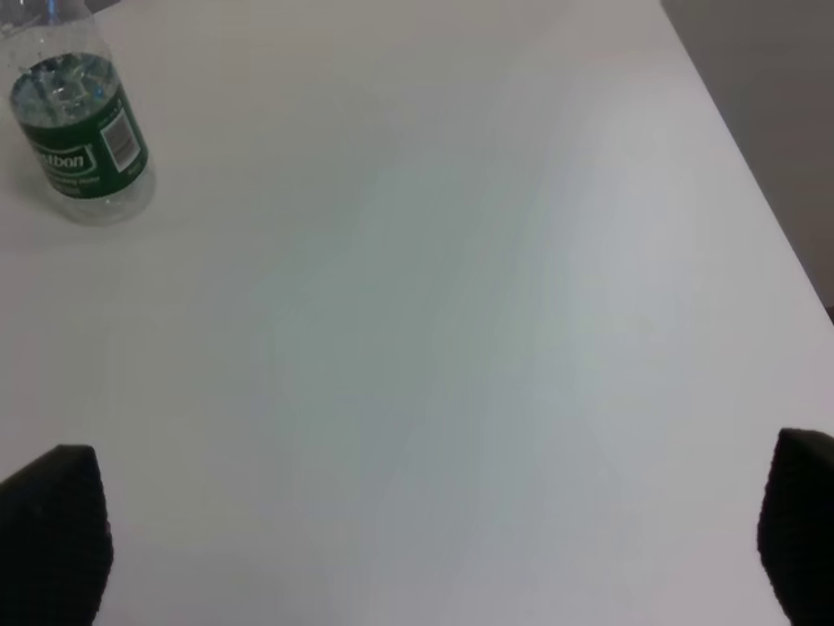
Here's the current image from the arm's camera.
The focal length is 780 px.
**Question:** Sideways distance, fingertips to the bottle? Round it. Write numbers in words.
**Answer:** Seven inches left

**Question:** how far in front of the tool tip is the bottle, along the approach
Round it. Write numbers in words.
**Answer:** Twelve inches

**Question:** Camera frame question: should the TCP go up or down to point at the bottle?
**Answer:** Up

